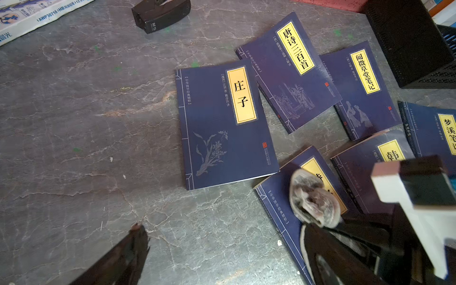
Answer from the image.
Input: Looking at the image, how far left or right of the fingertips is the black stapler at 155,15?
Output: left by 12.0 cm
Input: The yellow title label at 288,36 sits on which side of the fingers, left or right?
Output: right
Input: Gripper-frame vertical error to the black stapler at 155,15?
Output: up by 14.5 cm
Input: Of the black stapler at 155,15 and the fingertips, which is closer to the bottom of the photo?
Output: the fingertips
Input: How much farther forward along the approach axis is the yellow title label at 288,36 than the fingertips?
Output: 30.2 cm
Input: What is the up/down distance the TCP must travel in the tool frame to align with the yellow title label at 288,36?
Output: up by 11.9 cm
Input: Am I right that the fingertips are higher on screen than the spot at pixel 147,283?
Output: yes
